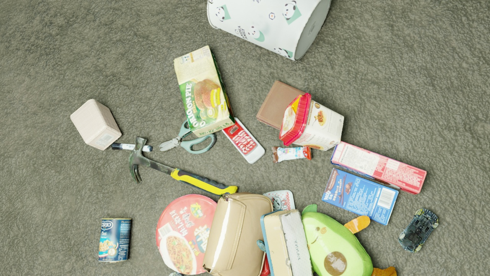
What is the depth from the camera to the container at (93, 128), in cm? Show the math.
Opposite edges: (84, 103), (110, 145)
True span across the view: about 14.3 cm
Span in pixels = sqrt((110 - 84)^2 + (145 - 103)^2) = 49 px
Focal length: about 350 px
Depth = focal length * true span / span in pixels = 350 * 14.3 / 49 = 102.1 cm
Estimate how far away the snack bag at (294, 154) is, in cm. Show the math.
Opposite edges: (272, 154), (311, 154)
True span across the view: about 9.9 cm
Span in pixels = 311 - 272 = 39 px
Depth = focal length * true span / span in pixels = 350 * 9.9 / 39 = 88.8 cm
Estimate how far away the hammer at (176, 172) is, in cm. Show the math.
Opposite edges: (135, 138), (237, 191)
True span across the view: about 31.1 cm
Span in pixels = sqrt((237 - 135)^2 + (191 - 138)^2) = 115 px
Depth = focal length * true span / span in pixels = 350 * 31.1 / 115 = 94.7 cm
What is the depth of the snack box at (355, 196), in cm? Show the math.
Opposite edges: (327, 183), (393, 208)
True span across the view: about 16.9 cm
Span in pixels = sqrt((393 - 327)^2 + (208 - 183)^2) = 71 px
Depth = focal length * true span / span in pixels = 350 * 16.9 / 71 = 83.3 cm
